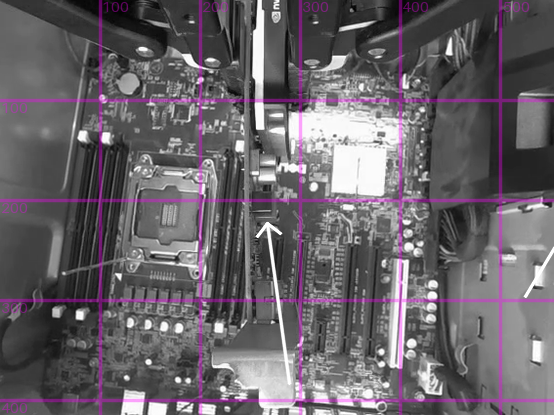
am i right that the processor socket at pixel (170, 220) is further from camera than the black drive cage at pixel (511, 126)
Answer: Yes.
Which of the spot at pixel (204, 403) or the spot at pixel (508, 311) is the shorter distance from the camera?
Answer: The spot at pixel (508, 311).
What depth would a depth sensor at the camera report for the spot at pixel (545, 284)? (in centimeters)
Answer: Around 19.0 cm.
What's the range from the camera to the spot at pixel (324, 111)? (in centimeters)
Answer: Around 33.6 cm.
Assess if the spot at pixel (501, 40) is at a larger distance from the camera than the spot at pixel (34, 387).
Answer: No.
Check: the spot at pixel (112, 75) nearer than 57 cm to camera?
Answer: Yes.
